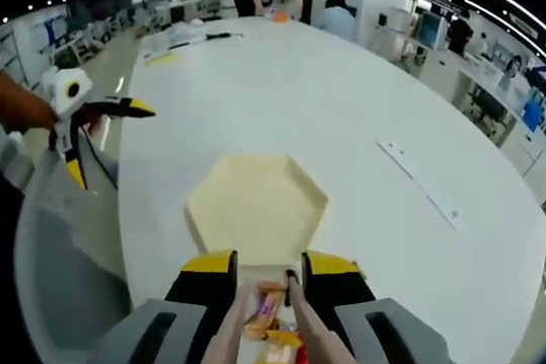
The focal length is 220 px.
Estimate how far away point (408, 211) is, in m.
0.346
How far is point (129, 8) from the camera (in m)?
3.912
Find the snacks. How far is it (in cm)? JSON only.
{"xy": [273, 335], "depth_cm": 20.1}
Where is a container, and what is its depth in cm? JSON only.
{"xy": [256, 208], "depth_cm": 34.5}
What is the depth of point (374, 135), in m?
0.497
